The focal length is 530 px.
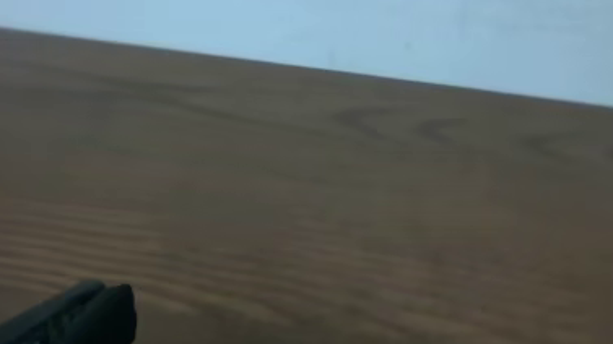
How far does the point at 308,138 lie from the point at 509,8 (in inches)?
10.52

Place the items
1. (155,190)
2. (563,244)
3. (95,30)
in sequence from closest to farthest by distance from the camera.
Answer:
(563,244)
(155,190)
(95,30)

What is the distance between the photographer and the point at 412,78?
2.032ft

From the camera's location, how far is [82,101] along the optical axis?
22.09 inches

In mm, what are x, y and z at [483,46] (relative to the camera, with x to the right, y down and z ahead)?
(204, -145, 579)

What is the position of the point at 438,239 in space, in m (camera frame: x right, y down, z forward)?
(0.106, 0.054, 0.417)

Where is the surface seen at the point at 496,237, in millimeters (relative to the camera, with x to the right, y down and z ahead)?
(155, 54, 420)

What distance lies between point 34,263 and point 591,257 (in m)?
0.41

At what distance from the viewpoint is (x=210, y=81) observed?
60.1 cm

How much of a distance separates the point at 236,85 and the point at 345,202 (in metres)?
0.22

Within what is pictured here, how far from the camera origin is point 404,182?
474mm

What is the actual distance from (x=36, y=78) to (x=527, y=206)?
20.30 inches

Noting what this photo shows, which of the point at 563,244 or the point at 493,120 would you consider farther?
the point at 493,120

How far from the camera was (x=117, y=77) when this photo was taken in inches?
23.72

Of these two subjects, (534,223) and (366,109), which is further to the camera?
(366,109)

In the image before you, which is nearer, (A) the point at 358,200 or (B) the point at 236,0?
(A) the point at 358,200

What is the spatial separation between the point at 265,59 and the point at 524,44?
30.5 centimetres

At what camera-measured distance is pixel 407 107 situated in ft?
1.88

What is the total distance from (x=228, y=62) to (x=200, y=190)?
232 mm

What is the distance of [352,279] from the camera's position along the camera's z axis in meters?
0.39

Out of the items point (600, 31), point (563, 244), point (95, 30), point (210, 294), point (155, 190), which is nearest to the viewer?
point (210, 294)

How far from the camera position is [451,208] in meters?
0.45

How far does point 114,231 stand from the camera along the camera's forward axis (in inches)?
16.51
